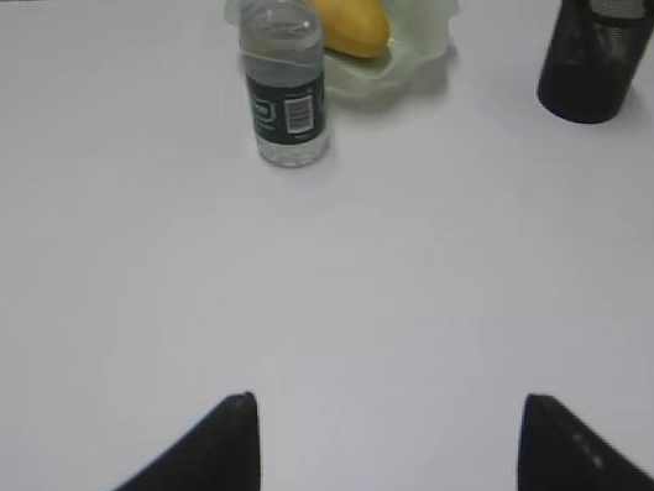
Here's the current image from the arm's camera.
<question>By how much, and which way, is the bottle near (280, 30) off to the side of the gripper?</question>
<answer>Left: 66 mm.</answer>
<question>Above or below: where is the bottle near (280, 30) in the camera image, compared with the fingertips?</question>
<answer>Above.</answer>
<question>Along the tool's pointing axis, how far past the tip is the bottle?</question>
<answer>About 323 mm.</answer>
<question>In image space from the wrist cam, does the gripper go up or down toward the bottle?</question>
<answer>Up.</answer>
